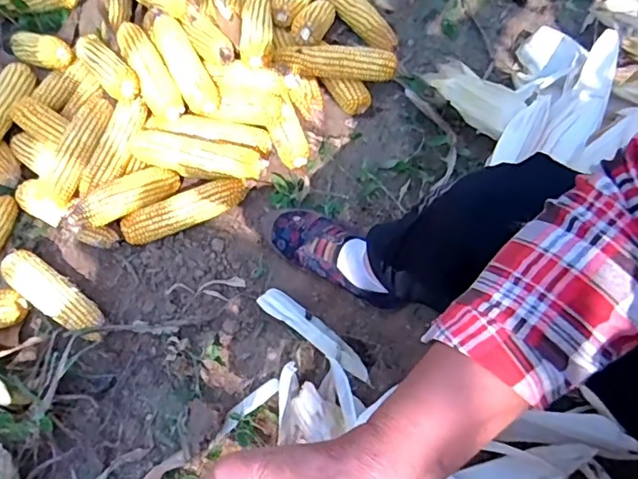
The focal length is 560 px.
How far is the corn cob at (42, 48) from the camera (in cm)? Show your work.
Endpoints: (9, 44), (75, 57)
Physical size ≈ 11.2 cm
Size in the image = √((75 - 9)² + (57 - 44)²) = 67 px
Distance from the camera = focal length × physical size / size in the image = 560 × 11.2 / 67 = 93.6 cm
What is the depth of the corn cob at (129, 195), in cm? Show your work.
Endpoints: (63, 224), (175, 172)
Physical size ≈ 18.4 cm
Size in the image = √((175 - 63)² + (224 - 172)²) = 123 px
Distance from the camera = focal length × physical size / size in the image = 560 × 18.4 / 123 = 83.8 cm
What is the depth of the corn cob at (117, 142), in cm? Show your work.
Endpoints: (130, 101), (84, 197)
Physical size ≈ 16.2 cm
Size in the image = √((130 - 84)² + (197 - 101)²) = 106 px
Distance from the camera = focal length × physical size / size in the image = 560 × 16.2 / 106 = 85.6 cm
